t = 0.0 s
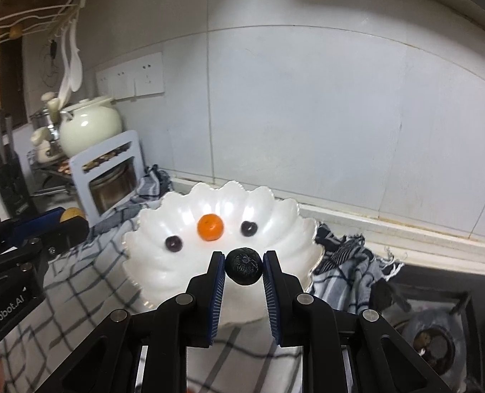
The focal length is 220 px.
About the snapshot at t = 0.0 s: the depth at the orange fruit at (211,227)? 356 millimetres
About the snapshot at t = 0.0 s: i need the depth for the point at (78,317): 219 millimetres
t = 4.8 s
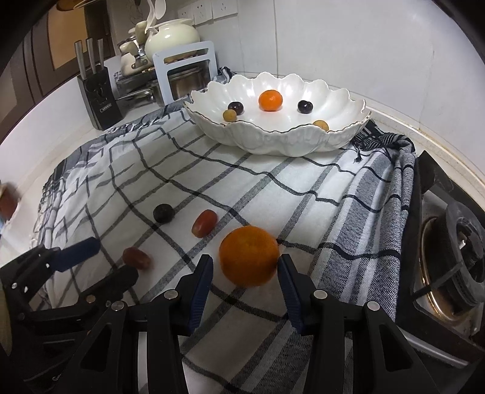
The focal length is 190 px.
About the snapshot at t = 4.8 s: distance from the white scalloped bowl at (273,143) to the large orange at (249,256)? 118 millimetres
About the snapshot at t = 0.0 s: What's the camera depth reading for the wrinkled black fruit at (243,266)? 116 millimetres
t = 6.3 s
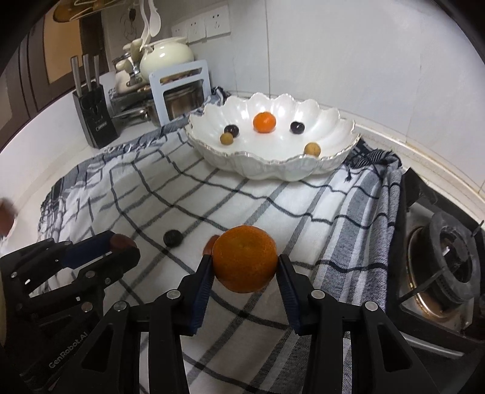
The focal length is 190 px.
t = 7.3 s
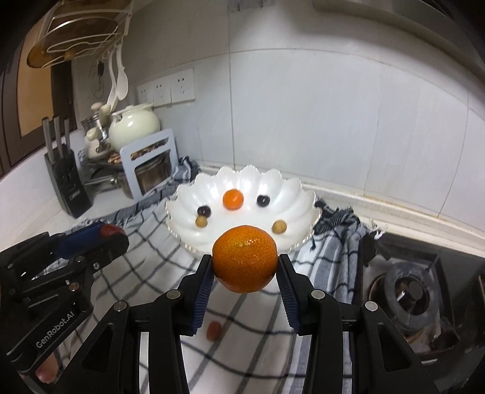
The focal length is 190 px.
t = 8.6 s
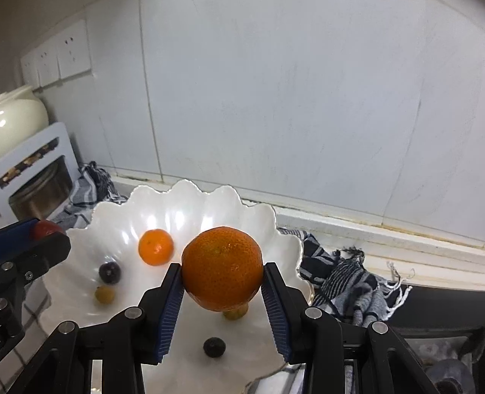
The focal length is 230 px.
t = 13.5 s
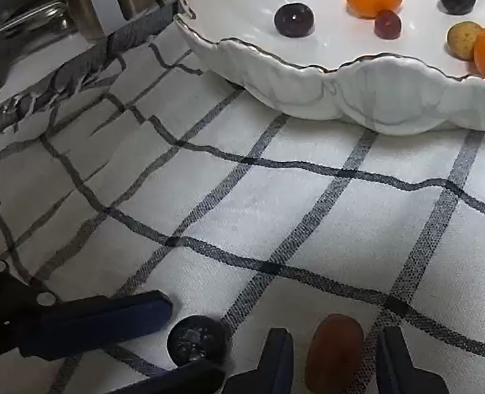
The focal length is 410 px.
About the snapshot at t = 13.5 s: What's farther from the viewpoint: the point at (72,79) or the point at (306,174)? The point at (72,79)
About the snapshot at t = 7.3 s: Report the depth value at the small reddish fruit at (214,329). 197 millimetres
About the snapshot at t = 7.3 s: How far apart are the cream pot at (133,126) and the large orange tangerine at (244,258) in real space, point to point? 470 millimetres
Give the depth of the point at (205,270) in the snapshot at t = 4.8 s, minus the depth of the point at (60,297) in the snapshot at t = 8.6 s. -74 millimetres
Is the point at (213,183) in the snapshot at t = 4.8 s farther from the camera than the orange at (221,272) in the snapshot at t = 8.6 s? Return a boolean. True
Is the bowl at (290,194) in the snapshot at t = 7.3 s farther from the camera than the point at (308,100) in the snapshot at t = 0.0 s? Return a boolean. True
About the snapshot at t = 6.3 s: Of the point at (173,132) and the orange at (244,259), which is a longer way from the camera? The point at (173,132)
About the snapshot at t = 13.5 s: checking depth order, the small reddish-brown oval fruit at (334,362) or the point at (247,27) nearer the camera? The small reddish-brown oval fruit at (334,362)
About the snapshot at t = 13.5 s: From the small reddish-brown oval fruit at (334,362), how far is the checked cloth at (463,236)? 74 millimetres
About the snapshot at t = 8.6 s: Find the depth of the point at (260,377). 133 millimetres
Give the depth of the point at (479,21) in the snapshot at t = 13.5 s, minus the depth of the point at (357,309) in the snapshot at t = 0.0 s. 47 millimetres
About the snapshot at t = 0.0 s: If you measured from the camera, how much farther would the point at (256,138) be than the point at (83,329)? 172 millimetres
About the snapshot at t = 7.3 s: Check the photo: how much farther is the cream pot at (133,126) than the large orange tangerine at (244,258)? 282 millimetres
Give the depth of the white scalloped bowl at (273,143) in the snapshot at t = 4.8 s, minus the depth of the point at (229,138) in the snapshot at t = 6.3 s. -136 millimetres
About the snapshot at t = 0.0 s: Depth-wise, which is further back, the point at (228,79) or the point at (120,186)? The point at (120,186)
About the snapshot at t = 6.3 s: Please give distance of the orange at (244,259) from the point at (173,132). 406 millimetres
